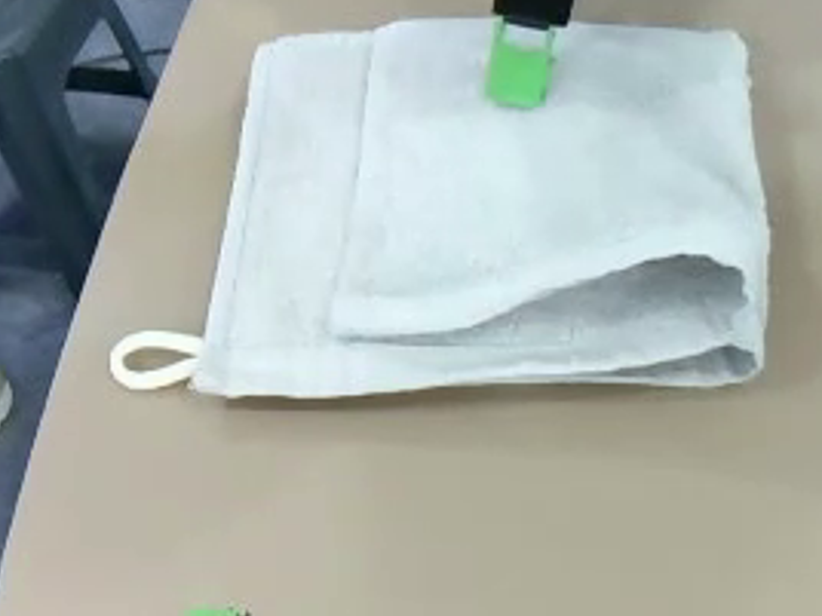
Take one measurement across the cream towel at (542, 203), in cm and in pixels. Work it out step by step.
Actual size ≈ 20.5 cm
Edge pixels: (232, 213), (763, 196)
Size in the image = √((763 − 232)² + (213 − 196)²) = 531 px
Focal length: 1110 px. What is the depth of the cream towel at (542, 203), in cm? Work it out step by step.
Depth = focal length × actual size / size in the image = 1110 × 20.5 / 531 = 42.9 cm
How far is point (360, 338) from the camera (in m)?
0.391
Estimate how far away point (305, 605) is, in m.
0.335
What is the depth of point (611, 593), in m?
0.342
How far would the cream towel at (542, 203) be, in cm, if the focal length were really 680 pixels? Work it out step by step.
Depth = focal length × actual size / size in the image = 680 × 20.5 / 531 = 26.3 cm
